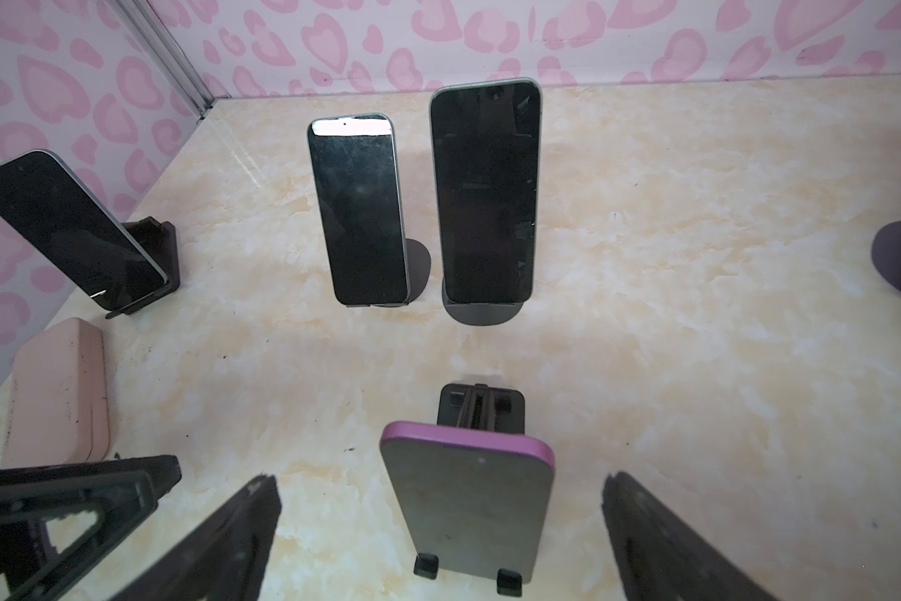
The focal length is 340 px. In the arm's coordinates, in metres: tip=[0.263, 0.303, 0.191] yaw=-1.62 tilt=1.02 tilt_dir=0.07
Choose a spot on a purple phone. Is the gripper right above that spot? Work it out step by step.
Purple phone: pixel (468, 500)
Going straight down, the gripper lands at: (463, 502)
Gap right in the image: about 0.002 m
Gap up in the image: about 0.001 m
Image right, in the arm's axes = (cos(yaw), sin(yaw)) = (cos(-1.62), sin(-1.62)) = (-0.049, -0.999)
Image up, in the arm's axes = (-sin(yaw), cos(yaw)) = (0.999, -0.049)
Move = gap right * image right + gap up * image up = 0.002 * (-0.049, -0.999) + 0.001 * (0.999, -0.049) = (0.001, -0.002) m
Target = tip + move = (0.263, 0.303) + (0.001, -0.002) = (0.264, 0.301) m
Distance to move = sqrt(0.001^2 + (-0.002)^2) = 0.002 m
Lined up (within 0.02 m)? 0.002 < 0.02, so yes
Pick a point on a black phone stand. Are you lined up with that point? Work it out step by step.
Black phone stand: pixel (480, 411)
Going straight down, the gripper lands at: (463, 502)
Gap right in the image: about 0.006 m
Gap up in the image: about 0.056 m
Image right, in the arm's axes = (cos(yaw), sin(yaw)) = (cos(-1.62), sin(-1.62)) = (-0.049, -0.999)
Image up, in the arm's axes = (-sin(yaw), cos(yaw)) = (0.999, -0.049)
Move = gap right * image right + gap up * image up = 0.006 * (-0.049, -0.999) + 0.056 * (0.999, -0.049) = (0.056, -0.009) m
Target = tip + move = (0.263, 0.303) + (0.056, -0.009) = (0.319, 0.294) m
Distance to move = sqrt(0.056^2 + (-0.009)^2) = 0.057 m
Lined up (within 0.02 m)? 0.057 >= 0.02, so no
